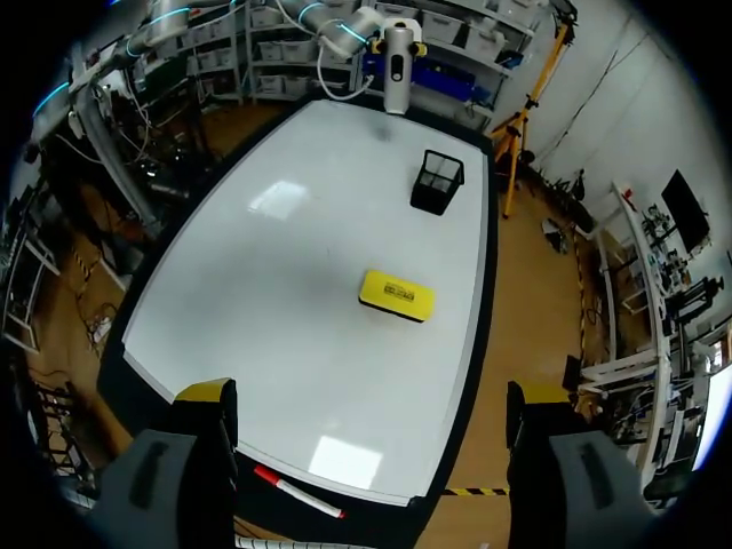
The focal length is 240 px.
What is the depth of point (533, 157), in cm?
150.0
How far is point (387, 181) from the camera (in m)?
0.485
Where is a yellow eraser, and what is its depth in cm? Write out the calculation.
Location: (384, 292)
Opposite edges: (363, 285), (432, 308)
Size in pixels = √((432 - 363)² + (308 - 285)²) = 73 px
Actual size ≈ 10.8 cm
Distance = focal length × actual size / size in pixels = 240 × 10.8 / 73 = 35.5 cm
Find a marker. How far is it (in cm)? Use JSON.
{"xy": [260, 469], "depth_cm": 23.1}
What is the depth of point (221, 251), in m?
0.365
